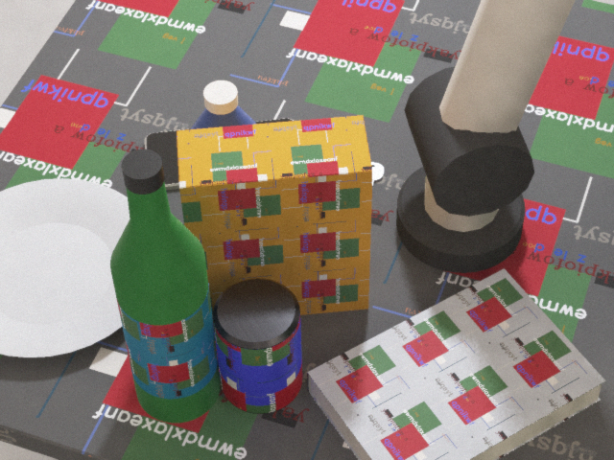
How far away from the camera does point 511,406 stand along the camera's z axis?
1183 mm

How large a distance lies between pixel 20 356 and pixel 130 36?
0.447 metres

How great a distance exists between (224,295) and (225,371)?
0.069 meters

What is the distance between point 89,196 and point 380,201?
29.1 cm

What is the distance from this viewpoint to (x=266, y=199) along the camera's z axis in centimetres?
115.4

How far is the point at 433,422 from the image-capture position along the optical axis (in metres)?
1.175

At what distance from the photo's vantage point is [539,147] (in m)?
1.418

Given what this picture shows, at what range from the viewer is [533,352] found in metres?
1.219

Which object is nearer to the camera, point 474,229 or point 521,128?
point 474,229

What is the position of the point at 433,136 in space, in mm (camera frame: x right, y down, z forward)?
(113, -84, 1226)

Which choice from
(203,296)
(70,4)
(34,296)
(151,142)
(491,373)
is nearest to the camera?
(203,296)

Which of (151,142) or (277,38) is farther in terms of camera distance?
(277,38)

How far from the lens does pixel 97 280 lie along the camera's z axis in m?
1.313

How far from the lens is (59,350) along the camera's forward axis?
1.246 m

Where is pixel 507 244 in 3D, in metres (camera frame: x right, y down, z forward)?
(0.190, 0.014, 1.302)

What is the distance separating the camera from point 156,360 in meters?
1.140

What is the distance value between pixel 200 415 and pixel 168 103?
0.395 metres
